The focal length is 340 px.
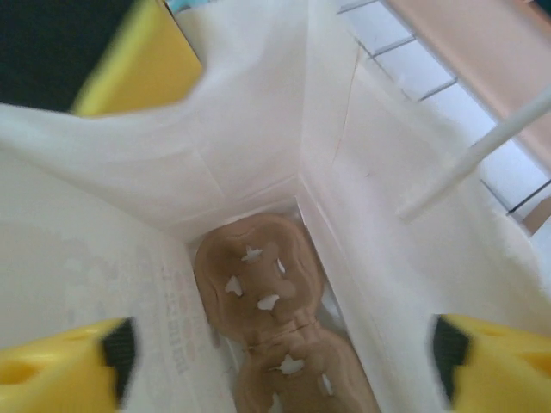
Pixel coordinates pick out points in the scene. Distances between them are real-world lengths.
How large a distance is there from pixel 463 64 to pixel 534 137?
0.16 meters

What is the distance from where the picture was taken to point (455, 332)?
87mm

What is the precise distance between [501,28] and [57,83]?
23.40 inches

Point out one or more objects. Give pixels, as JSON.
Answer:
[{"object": "brown cardboard cup carrier", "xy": [263, 297]}]

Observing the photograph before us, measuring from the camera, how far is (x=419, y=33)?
22.09 inches

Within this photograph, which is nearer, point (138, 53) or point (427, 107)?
point (138, 53)

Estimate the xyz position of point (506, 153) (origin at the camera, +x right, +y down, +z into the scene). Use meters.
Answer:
(0.334, -0.082, 0.485)

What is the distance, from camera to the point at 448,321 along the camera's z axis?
9.2 centimetres

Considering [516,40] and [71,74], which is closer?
[71,74]

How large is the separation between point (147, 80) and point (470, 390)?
0.11m

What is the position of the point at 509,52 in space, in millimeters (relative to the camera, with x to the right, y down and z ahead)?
(338, -227, 485)

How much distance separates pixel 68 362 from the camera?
2.82 inches

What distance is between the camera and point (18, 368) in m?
0.07

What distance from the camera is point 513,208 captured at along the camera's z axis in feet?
1.47

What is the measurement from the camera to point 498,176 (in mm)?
466

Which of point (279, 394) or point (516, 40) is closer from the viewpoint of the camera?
point (279, 394)

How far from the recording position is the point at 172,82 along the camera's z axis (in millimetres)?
100

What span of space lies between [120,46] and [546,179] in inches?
22.87
